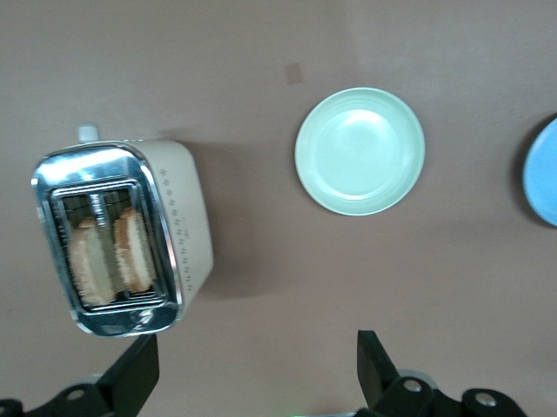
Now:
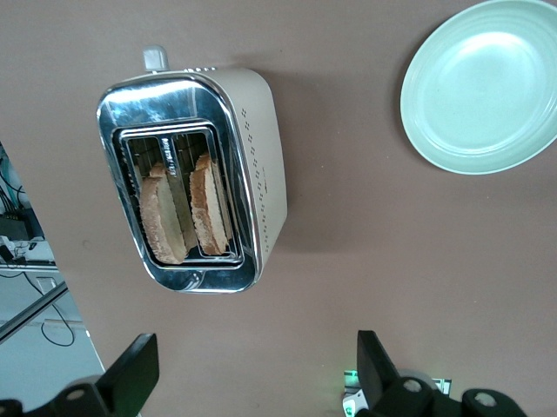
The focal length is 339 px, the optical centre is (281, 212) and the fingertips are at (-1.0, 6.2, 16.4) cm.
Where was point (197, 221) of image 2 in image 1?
[121, 260]
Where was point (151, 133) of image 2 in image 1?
[82, 190]
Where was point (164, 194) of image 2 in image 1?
[93, 241]
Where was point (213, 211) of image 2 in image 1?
[136, 252]
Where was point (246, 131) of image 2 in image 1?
[165, 186]
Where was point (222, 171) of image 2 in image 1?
[144, 219]
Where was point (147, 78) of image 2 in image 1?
[79, 147]
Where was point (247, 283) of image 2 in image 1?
[172, 320]
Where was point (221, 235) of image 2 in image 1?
[145, 275]
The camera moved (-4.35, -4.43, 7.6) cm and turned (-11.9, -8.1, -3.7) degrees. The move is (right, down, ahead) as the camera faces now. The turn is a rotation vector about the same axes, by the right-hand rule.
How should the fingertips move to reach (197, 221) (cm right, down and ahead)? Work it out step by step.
Match in image 1: (121, 260)
Lens distortion: small
Corrected for the turn = (121, 260) rotated by (11.9, 8.1, 3.7) degrees = (177, 180)
Parallax in y = 180 - 221 = -41 px
Pixels from centre = 180 - 212 = -32 px
Depth = (focal length * move down - pixels from centre * move ahead) / parallax = (339 * (-4.43) - (-32) * 7.6) / (-41) = (-1501.77 - (-243.2)) / (-41) = -1258.57 / (-41) = 30.7 cm
Right of the camera = (x - centre x) * depth / focal length = (197 - 281) * 30.7 / 339 = -7.6 cm
Down from the camera = (y - centre y) * depth / focal length = (221 - 212) * 30.7 / 339 = 0.8 cm
Offset = (right, down, depth) - fingertips = (-7.6, 0.8, 30.7) - (-1.0, 6.2, 16.4) = (-6.6, -5.4, 14.3) cm
Is that point where the fingertips would close? no
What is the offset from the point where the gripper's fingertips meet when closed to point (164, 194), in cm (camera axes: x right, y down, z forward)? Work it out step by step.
Match in image 1: (93, 241)
Lens distortion: small
Corrected for the turn = (93, 241) rotated by (11.9, 8.1, 3.7) degrees = (151, 161)
Parallax in y = 161 - 194 = -33 px
Pixels from centre = 161 - 212 = -51 px
Depth = (focal length * move down - pixels from centre * move ahead) / parallax = (339 * (-4.43) - (-51) * 7.6) / (-33) = (-1501.77 - (-387.6)) / (-33) = -1114.17 / (-33) = 33.8 cm
Right of the camera = (x - centre x) * depth / focal length = (164 - 281) * 33.8 / 339 = -11.7 cm
Down from the camera = (y - centre y) * depth / focal length = (194 - 212) * 33.8 / 339 = -1.8 cm
Offset = (right, down, depth) - fingertips = (-11.7, -1.8, 33.8) - (-1.0, 6.2, 16.4) = (-10.7, -8.0, 17.4) cm
Is that point where the fingertips would close? no
